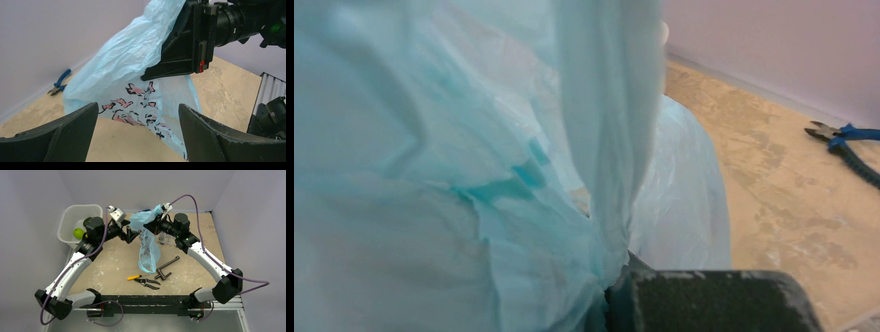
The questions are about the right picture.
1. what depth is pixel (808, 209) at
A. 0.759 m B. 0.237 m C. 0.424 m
C.
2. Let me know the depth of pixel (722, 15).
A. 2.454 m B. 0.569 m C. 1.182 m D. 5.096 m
B.
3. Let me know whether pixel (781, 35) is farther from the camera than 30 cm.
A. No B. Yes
B.
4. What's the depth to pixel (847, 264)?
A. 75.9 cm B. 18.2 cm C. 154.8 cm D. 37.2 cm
D.
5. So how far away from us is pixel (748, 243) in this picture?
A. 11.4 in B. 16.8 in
B.
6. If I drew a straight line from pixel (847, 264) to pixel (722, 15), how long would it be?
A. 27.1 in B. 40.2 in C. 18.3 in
C.
